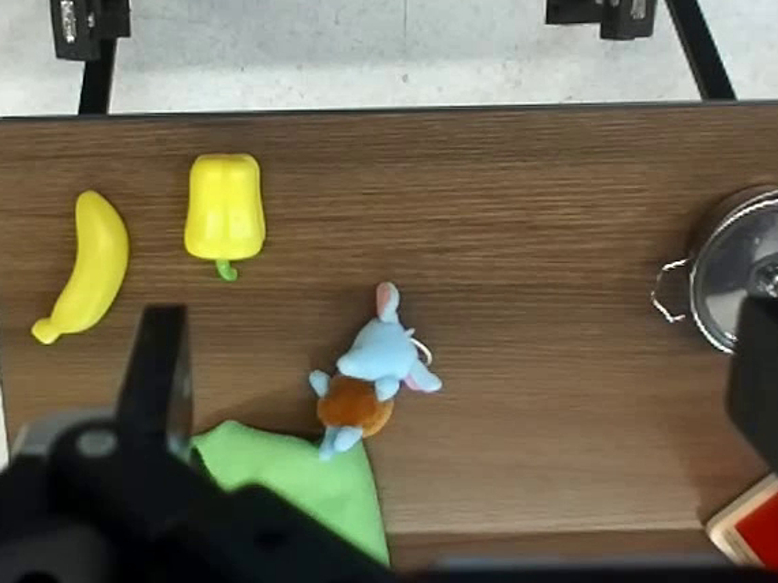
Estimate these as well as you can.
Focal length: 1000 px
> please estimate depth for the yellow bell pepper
54.0cm
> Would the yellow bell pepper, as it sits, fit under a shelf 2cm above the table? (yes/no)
no
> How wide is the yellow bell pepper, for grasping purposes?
4.2cm
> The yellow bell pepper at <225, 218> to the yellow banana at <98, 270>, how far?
8.7cm
